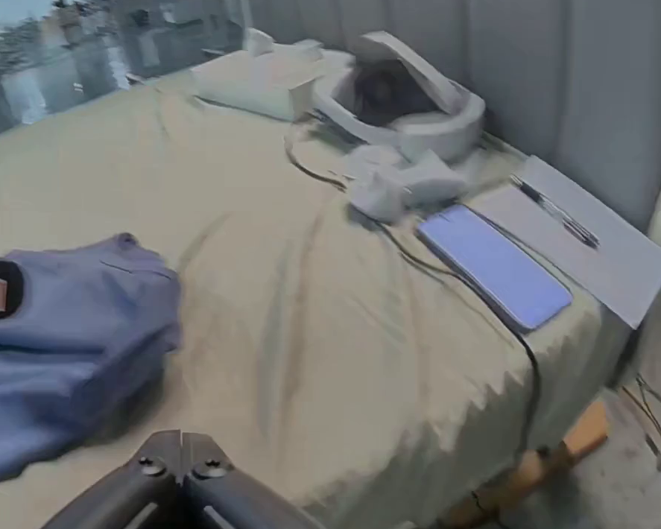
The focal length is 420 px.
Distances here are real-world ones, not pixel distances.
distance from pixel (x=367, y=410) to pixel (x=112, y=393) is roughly 7.1 in
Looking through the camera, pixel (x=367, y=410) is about 11.6 in away.
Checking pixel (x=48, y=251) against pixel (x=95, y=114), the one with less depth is pixel (x=48, y=251).
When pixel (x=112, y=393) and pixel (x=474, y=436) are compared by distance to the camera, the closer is pixel (x=112, y=393).
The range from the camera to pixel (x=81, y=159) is 25.4 in.
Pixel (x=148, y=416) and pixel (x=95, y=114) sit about 33.6 in from each other.
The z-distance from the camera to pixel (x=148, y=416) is 11.0 in.
